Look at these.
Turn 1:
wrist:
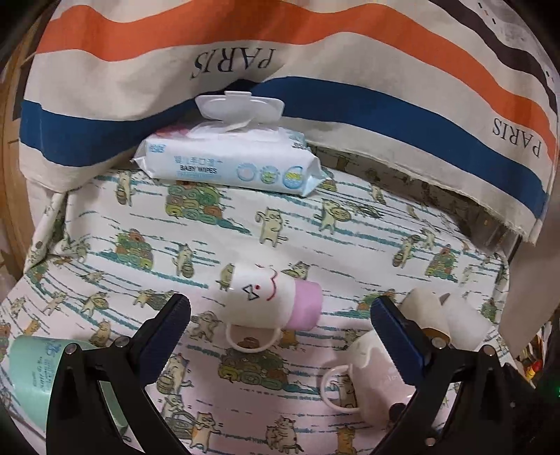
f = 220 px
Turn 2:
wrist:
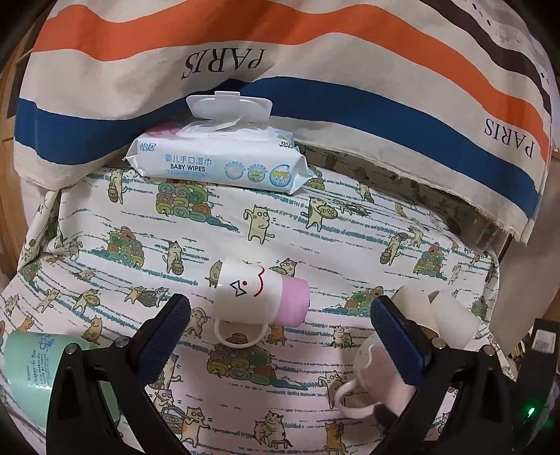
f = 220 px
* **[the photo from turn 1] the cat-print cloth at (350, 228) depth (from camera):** 25.7 centimetres.
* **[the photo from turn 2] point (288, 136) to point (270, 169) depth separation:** 4.4 centimetres.
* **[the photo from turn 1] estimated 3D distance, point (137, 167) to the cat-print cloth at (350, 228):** 28.4 centimetres.
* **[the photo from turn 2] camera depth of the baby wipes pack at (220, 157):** 20.6 centimetres.
